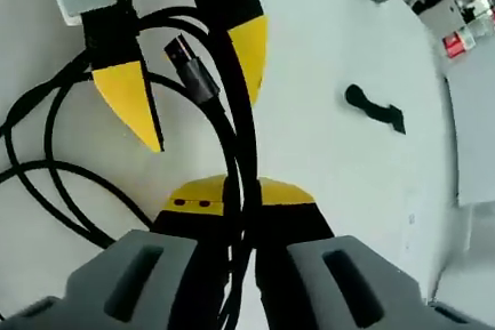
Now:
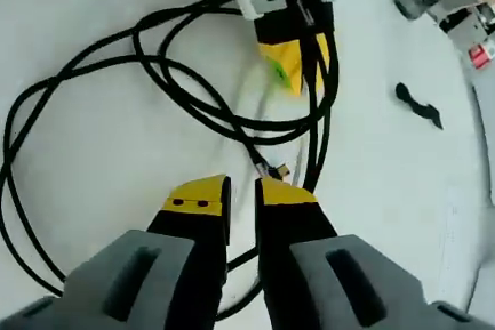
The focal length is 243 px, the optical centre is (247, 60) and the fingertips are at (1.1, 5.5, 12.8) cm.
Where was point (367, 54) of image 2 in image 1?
[313, 47]
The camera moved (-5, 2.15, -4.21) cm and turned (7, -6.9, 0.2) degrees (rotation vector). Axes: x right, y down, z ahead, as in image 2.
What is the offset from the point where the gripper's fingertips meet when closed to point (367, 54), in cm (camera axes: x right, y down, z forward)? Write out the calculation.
Match in image 1: (313, 47)
Lens distortion: significant, but it mostly cancels in the depth
Corrected for the turn = (313, 47) rotated by (-7, 6.9, -0.2) degrees = (346, 77)
Disparity in y = 77 - 54 = 23 px
Pixels from centre = 77 - 60 = 17 px
Depth = (focal length × move down - pixels from centre × move ahead) / disparity = (243 × 2.15 - 17 × (-4.21)) / 23 = (522.45 - (-71.57)) / 23 = 594.02 / 23 = 25.8 cm
Right of the camera ≈ 13.9 cm
Down from the camera ≈ -0.8 cm
Offset = (right, down, depth) - fingertips = (13.9, -0.8, 25.8) - (1.1, 5.5, 12.8) = (12.8, -6.3, 13.0) cm
Would closing now pinch that exact spot? no
